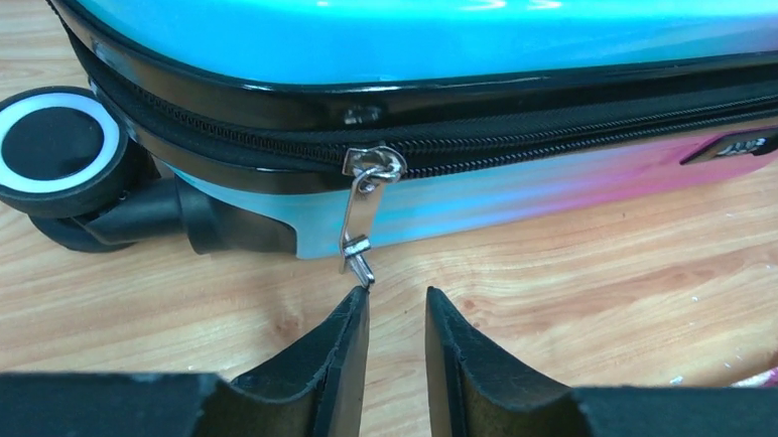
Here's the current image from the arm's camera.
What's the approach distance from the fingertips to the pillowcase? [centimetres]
Not in frame.
